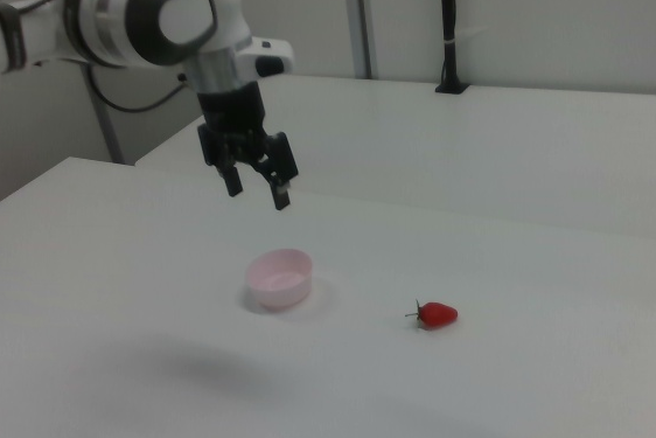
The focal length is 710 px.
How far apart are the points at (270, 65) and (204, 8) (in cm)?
10.7
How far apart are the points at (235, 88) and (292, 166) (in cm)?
11.7
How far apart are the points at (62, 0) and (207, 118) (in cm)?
20.3
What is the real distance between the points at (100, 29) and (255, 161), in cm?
24.0
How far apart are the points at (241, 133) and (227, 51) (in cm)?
11.1
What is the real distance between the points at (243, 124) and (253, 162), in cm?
5.2
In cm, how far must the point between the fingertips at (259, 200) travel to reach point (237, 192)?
4.4
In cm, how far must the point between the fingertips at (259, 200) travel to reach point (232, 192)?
4.5
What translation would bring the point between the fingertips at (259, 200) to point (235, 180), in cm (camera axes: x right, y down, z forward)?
-3.6, -2.8, 1.8
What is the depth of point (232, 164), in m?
0.96
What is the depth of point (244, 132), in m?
0.87
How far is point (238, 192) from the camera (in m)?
0.98
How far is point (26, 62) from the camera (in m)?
0.73
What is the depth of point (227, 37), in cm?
80.0
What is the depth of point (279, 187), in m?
0.89
